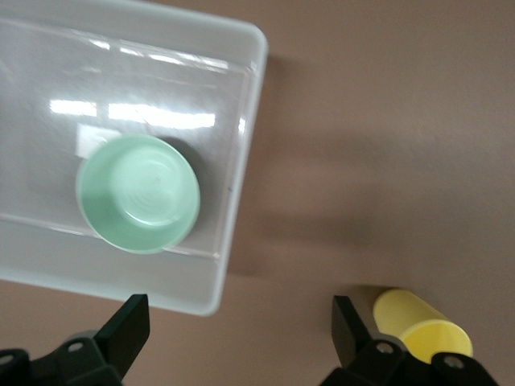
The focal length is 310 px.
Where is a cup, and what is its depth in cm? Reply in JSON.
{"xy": [138, 192], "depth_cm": 35.3}
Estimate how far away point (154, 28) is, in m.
0.268
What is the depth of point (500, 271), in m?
0.375
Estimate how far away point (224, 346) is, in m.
0.393
